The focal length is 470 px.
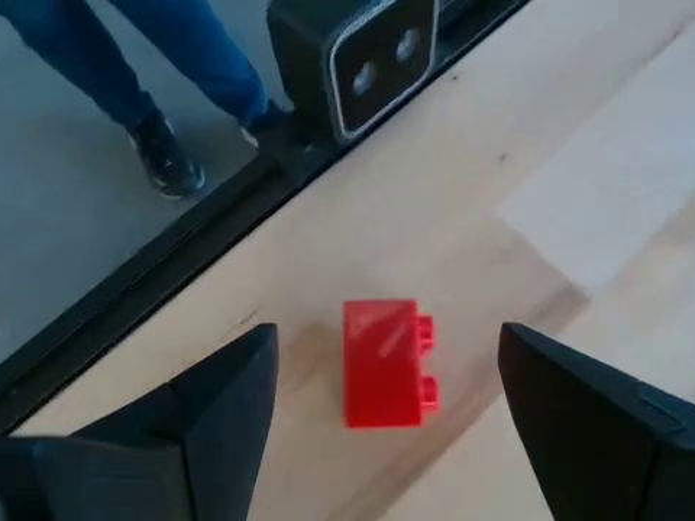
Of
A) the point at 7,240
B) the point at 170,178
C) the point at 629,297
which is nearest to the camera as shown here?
the point at 629,297

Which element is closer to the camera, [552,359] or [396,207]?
[552,359]

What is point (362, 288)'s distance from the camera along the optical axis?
0.517ft

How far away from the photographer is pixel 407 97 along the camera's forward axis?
18.1 cm

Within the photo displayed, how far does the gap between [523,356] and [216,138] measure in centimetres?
86.2

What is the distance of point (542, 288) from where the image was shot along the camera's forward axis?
0.155m

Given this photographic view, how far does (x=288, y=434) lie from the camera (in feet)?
0.472

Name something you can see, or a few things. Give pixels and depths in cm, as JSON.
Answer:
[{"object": "small red oblong block", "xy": [387, 363], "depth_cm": 12.1}]

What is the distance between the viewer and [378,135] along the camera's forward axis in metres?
0.176

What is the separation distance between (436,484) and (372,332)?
0.174 ft

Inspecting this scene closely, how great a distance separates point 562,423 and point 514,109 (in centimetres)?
13.2

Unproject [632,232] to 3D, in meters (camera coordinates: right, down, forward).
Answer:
(0.098, -0.010, 0.160)

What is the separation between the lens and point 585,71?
0.182 m

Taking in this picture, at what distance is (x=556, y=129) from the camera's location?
17.4 cm

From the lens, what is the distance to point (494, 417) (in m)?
0.143

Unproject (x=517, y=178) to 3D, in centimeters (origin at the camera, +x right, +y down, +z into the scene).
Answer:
(6.1, -2.9, 16.8)

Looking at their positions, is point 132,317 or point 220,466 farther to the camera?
point 132,317

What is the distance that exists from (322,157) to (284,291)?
5.1cm
